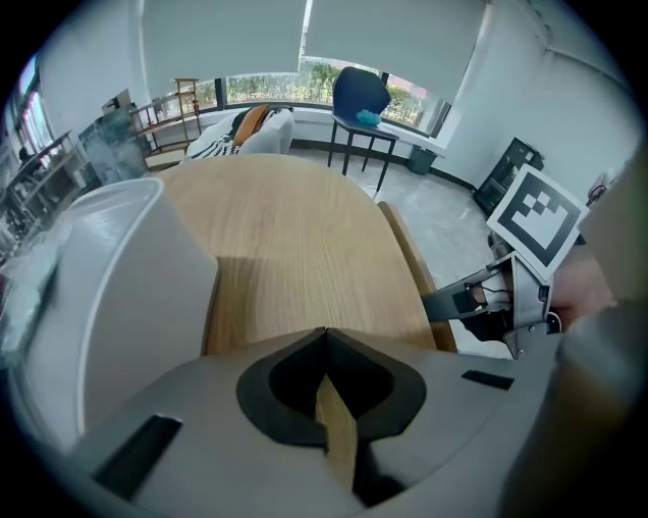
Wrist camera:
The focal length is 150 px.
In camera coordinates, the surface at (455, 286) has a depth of 0.117 m.
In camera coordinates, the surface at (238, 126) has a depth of 0.917 m.
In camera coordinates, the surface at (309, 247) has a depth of 0.155 m.
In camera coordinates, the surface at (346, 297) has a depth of 0.132 m.
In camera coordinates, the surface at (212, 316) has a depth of 0.105 m.
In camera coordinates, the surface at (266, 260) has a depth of 0.140 m.
